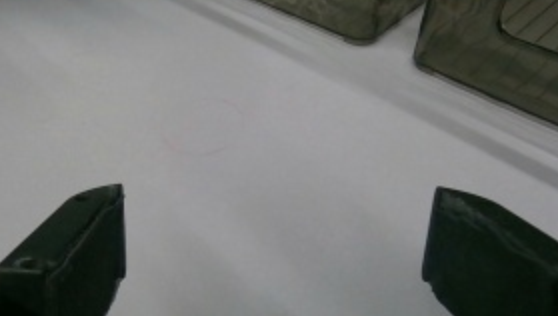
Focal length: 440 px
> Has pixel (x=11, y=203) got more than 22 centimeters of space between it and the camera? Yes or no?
No
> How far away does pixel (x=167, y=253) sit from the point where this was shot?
15.8 centimeters
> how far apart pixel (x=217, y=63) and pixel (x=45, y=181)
10.7 centimeters
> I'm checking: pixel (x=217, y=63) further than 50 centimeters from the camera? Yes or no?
No
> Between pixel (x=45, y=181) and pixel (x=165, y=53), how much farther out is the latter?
6.2 centimeters
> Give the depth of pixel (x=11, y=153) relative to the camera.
19.5 centimeters
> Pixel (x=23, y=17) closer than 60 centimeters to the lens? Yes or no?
Yes
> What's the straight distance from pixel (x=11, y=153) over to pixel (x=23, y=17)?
13.4 centimeters
